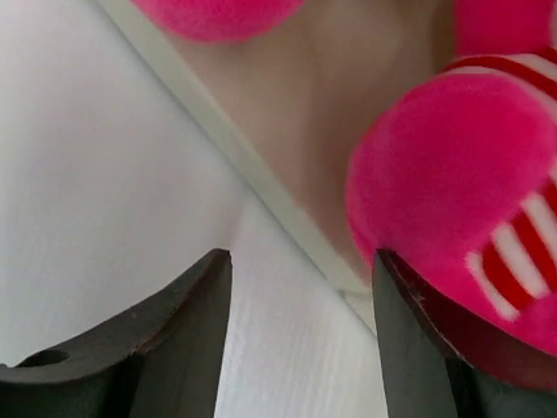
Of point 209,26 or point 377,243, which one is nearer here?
point 209,26

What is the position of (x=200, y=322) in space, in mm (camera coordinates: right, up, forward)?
(-16, -23, 107)

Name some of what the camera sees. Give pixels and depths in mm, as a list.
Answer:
- magenta toy [472,171]: 131 mm

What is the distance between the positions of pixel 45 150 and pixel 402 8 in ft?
0.465

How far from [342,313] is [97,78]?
13.1 centimetres

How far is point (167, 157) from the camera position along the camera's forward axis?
187 mm

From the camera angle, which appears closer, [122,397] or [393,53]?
[122,397]

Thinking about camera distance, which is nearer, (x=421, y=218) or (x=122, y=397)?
(x=122, y=397)

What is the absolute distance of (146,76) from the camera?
18.3 centimetres

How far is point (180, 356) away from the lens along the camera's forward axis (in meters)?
0.091

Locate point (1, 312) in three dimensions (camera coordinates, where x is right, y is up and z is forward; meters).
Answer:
(-0.086, -0.032, 0.166)

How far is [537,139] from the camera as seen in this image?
5.18 inches

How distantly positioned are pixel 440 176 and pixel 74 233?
11.9 centimetres

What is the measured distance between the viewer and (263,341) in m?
0.202

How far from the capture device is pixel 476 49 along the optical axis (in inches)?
6.07

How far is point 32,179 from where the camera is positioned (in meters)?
0.169

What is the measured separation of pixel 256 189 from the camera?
19.1cm

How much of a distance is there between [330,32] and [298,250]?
8.5cm
